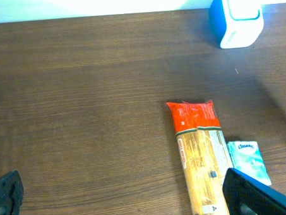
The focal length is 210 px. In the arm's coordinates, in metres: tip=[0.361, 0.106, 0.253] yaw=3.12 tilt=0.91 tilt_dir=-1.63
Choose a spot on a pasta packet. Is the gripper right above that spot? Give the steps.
Pasta packet: pixel (203, 159)
Going straight down, the gripper lands at: (115, 201)
Error right in the picture ≈ 0.143 m
Error up in the picture ≈ 0.063 m
Picture right, in the arm's axes = (cos(yaw), sin(yaw)) = (cos(3.12), sin(3.12)) = (-1.000, 0.022)
Picture up, in the arm's axes = (-sin(yaw), cos(yaw)) = (-0.022, -1.000)
Move = error right × picture right + error up × picture up = 0.143 × (-1.000, 0.022) + 0.063 × (-0.022, -1.000) = (-0.144, -0.060) m
Goal = tip + move = (0.361, 0.106) + (-0.144, -0.060) = (0.217, 0.046) m
Length of the move = √((-0.144)² + (-0.060)²) = 0.156 m
Lined up (within 0.02 m)? 0.156 ≥ 0.02, so no
